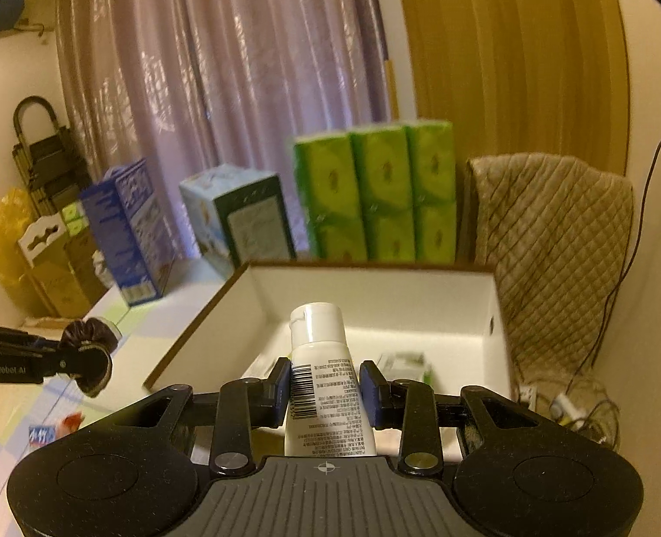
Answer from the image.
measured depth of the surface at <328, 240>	50.2 cm
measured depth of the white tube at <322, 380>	12.3 cm
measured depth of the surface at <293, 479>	5.0 cm
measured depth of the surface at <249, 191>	51.9 cm
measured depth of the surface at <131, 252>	57.2 cm
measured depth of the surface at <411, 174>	47.5 cm
